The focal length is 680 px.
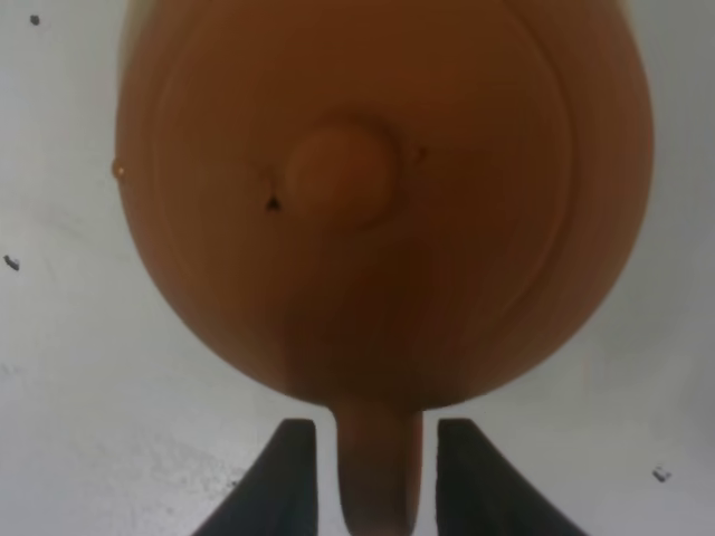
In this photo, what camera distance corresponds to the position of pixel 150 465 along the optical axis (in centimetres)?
18.4

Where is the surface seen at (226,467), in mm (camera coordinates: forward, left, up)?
(182, 37, -52)

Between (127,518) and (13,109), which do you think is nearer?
(13,109)

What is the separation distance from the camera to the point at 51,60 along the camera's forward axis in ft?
0.503

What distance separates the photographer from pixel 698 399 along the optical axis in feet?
0.545

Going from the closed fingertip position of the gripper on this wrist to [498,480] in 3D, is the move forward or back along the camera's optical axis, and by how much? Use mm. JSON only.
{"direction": "back", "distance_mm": 28}

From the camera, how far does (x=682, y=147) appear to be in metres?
0.150

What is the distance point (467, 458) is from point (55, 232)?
0.117m

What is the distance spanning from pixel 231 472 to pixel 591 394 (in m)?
0.095

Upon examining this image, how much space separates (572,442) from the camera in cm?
17.2

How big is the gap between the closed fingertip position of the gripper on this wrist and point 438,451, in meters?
0.013

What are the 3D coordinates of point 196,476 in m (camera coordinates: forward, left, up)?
(0.183, 0.045, -0.055)

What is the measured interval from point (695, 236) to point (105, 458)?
0.159 meters

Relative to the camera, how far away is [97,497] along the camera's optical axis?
0.617 feet

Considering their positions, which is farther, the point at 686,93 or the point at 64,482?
the point at 64,482

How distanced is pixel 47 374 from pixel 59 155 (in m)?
0.058

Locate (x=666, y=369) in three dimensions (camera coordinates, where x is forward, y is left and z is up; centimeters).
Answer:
(16.5, -7.3, -2.3)

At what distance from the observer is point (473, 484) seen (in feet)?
0.312

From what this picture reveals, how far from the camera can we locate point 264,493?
0.093 metres

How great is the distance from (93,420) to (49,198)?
0.060 meters

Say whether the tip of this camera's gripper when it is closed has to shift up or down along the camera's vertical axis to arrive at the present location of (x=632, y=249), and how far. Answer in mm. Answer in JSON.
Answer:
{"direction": "up", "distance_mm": 35}

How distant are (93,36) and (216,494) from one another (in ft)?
0.389

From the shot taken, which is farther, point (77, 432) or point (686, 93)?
point (77, 432)

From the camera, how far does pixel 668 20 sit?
0.470 ft

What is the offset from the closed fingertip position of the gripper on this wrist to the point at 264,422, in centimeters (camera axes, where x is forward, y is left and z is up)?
(5.3, 2.9, -0.9)
